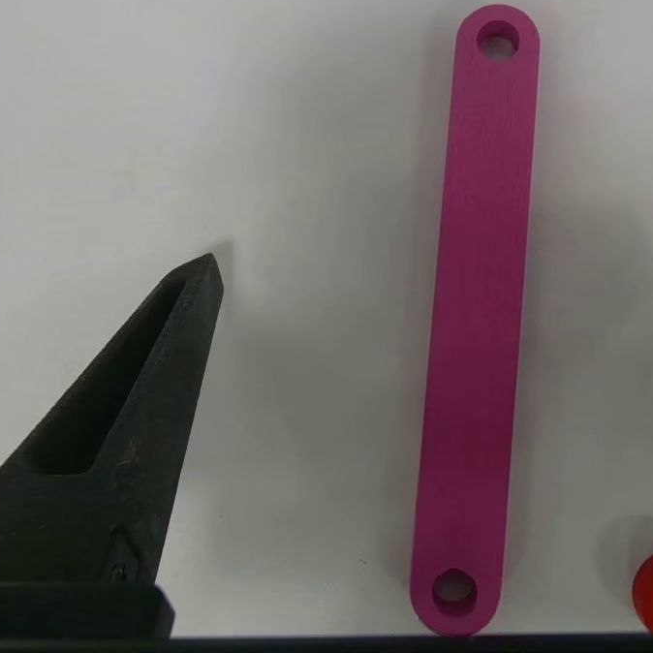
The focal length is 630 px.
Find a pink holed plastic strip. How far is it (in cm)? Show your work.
Location: (484, 213)
Edge pixels: (433, 316), (521, 323)
Apparent size = √((521 − 433)² + (323 − 316)²) = 88 px
True size ≈ 1.8 cm
Distance from the camera = focal length × true size ÷ apparent size = 630 × 1.8 ÷ 88 = 12.9 cm
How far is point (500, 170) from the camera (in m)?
0.132
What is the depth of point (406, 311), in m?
0.136
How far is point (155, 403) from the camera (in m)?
0.089
